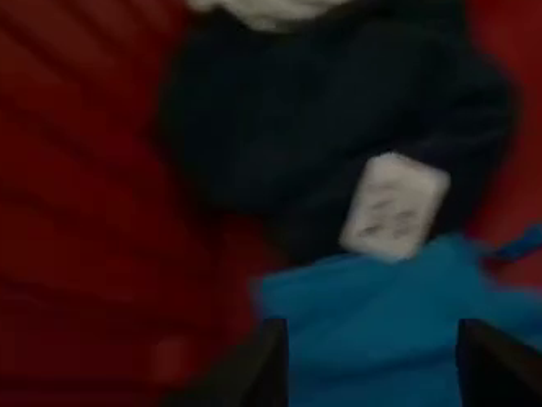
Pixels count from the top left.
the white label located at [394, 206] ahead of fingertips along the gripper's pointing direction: 0.174 metres
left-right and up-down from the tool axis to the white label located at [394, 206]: 0.030 metres right, then 0.022 metres down
